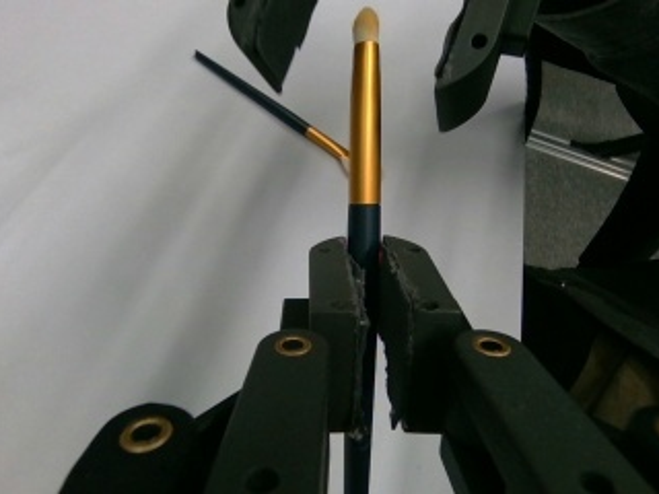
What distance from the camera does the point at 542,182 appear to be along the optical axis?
126.3 centimetres

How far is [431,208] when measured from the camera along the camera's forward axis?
278mm

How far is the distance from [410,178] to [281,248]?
101 mm

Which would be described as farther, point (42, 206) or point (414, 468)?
point (42, 206)

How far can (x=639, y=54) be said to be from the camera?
275mm

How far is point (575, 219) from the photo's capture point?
47.60 inches

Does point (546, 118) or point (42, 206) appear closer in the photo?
point (42, 206)

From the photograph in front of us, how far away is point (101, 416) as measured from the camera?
0.185 metres

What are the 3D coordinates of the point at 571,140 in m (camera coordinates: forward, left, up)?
(1.384, -0.749, 0.329)

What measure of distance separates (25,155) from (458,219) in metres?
0.255

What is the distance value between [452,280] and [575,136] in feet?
4.602

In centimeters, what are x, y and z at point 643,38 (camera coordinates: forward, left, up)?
(26.5, -18.7, 12.4)

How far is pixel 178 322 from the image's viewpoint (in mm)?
213

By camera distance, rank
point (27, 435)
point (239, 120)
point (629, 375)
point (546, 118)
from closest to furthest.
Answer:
point (27, 435) < point (239, 120) < point (629, 375) < point (546, 118)

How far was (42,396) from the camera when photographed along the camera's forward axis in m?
0.186

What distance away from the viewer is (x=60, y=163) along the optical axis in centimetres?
25.0

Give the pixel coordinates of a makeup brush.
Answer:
(363,134)

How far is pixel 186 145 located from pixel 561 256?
1093 millimetres
